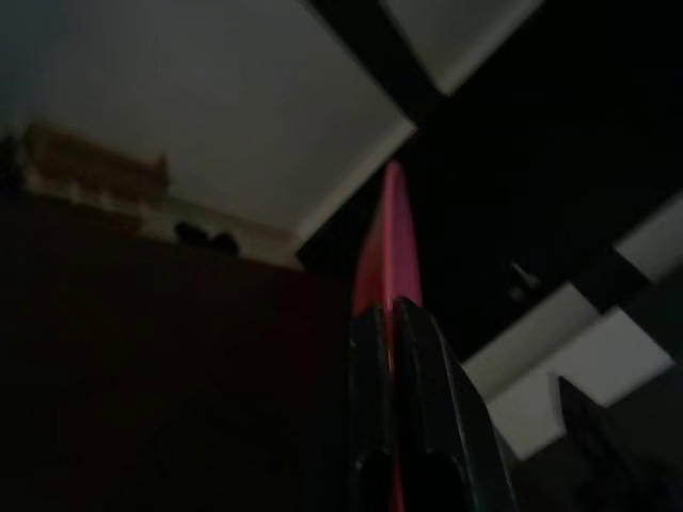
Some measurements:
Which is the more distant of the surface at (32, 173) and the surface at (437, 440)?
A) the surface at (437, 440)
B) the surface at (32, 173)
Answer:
B
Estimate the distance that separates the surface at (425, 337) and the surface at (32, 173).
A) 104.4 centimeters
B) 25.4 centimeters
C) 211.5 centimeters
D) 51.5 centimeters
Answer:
A
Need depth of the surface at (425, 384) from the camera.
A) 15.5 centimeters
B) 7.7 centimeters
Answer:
B
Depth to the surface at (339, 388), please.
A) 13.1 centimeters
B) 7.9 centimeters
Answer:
B
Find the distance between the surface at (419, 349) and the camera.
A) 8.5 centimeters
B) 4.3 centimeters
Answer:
A
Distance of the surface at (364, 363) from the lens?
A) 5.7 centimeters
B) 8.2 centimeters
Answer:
B
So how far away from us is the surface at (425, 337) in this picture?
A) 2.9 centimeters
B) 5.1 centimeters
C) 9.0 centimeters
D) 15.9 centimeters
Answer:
C
